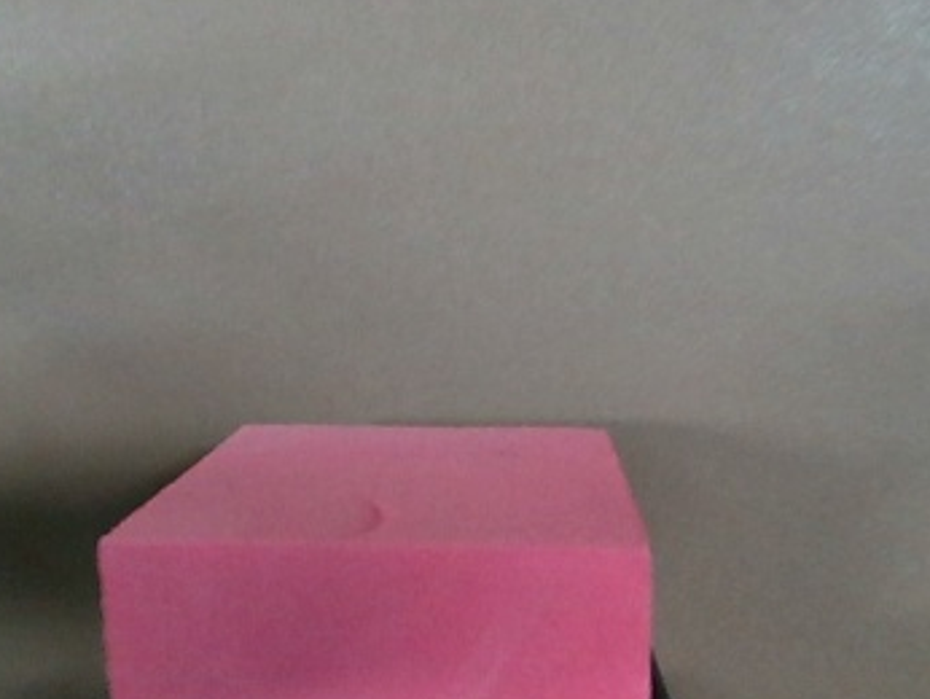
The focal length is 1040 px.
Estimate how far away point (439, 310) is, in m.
0.200
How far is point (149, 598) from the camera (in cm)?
11.2
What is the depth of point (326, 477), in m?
0.143
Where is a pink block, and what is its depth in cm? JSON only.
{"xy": [380, 630], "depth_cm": 11.2}
